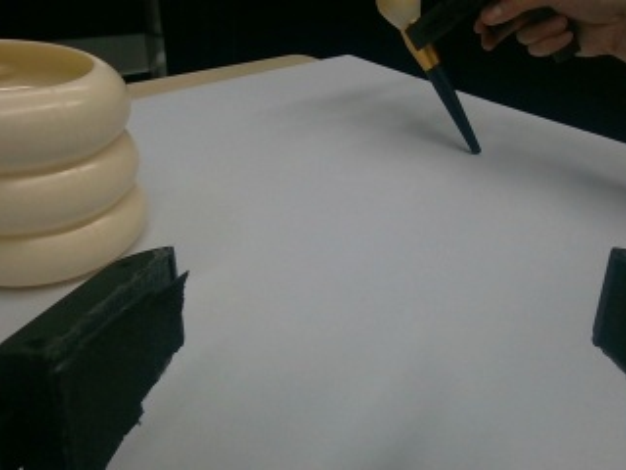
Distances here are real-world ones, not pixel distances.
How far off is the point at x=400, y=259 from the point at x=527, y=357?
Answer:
9.5 cm.
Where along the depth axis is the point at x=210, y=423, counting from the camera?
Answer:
17.7 cm.
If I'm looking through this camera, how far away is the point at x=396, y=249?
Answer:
28.3 cm.
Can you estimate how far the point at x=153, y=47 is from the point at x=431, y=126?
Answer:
165.2 cm.
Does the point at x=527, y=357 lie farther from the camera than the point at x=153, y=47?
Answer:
No.
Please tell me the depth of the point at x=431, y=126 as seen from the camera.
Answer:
47.2 cm.
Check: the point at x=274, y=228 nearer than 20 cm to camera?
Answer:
No.
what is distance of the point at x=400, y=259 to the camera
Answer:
27.4 cm.
